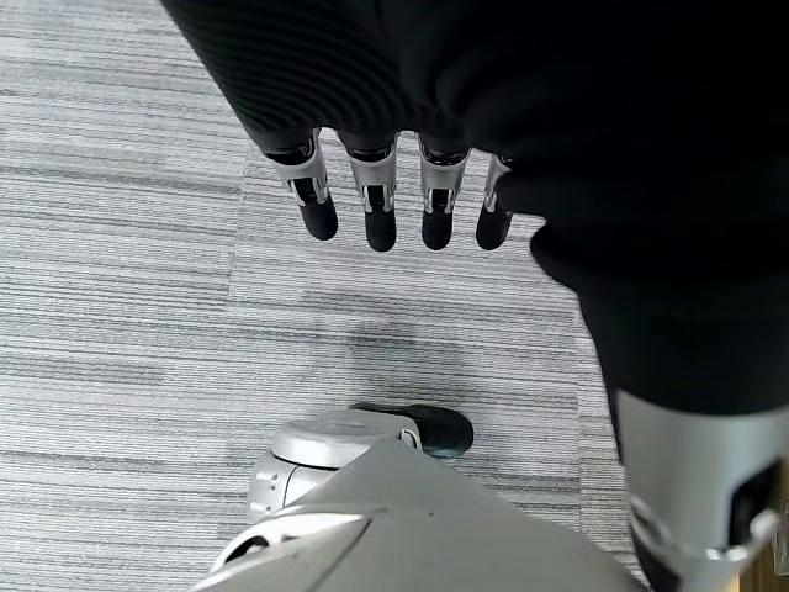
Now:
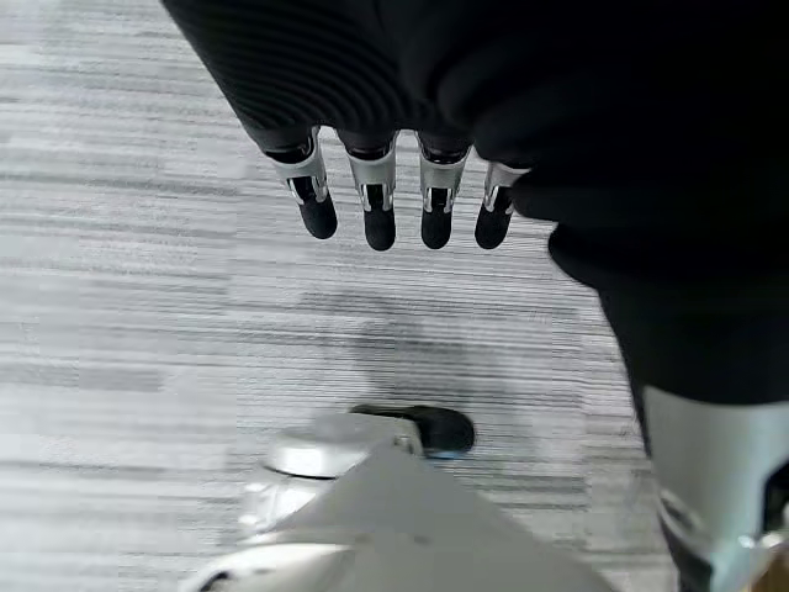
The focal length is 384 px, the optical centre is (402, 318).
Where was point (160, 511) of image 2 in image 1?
[159, 505]
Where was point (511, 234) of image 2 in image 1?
[510, 238]
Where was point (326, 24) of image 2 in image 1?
on the gripper
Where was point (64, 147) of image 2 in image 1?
[65, 140]
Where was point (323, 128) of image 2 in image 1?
[324, 130]
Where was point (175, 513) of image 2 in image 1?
[174, 507]
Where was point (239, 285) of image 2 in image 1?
[240, 282]
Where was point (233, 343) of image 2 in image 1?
[233, 340]
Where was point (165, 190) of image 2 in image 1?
[167, 186]
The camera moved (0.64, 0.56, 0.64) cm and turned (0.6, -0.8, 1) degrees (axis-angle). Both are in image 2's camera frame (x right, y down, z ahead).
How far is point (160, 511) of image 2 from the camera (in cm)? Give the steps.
Match in image 1: (159, 505)
Lens distortion: small
Without the rotation = (159, 505) rotated by (-0.6, 0.8, -1) degrees = (169, 513)
Shift in x = 169 - 160 = 9 px, too small to triangulate
Depth ≈ 50.6 cm
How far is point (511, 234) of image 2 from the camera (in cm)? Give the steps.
Match in image 1: (510, 238)
Lens distortion: small
Without the rotation = (510, 238) rotated by (-0.6, 0.8, -1) degrees = (514, 240)
Shift in y = 240 - 234 = 6 px, too small to triangulate
Depth ≈ 60.2 cm
